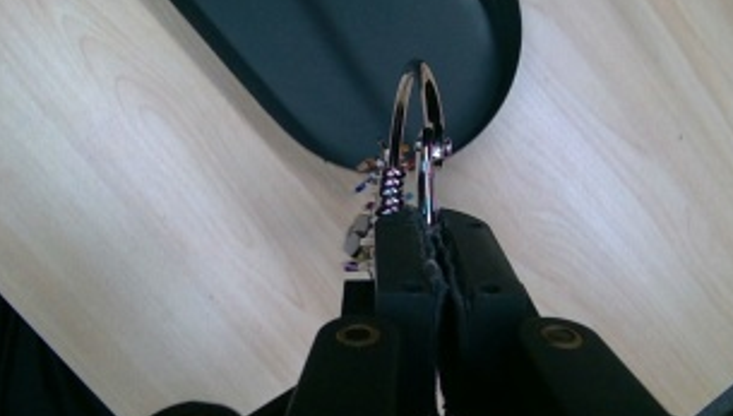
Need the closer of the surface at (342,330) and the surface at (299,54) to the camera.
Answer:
The surface at (342,330).
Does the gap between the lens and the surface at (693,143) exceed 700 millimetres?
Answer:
Nope.
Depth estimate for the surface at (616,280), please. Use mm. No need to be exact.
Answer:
335 millimetres.
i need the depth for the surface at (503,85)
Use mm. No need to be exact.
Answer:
320 millimetres.
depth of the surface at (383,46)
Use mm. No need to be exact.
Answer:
321 millimetres.
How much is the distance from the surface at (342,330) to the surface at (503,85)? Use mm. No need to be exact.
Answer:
275 millimetres.
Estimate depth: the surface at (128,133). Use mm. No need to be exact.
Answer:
320 millimetres.
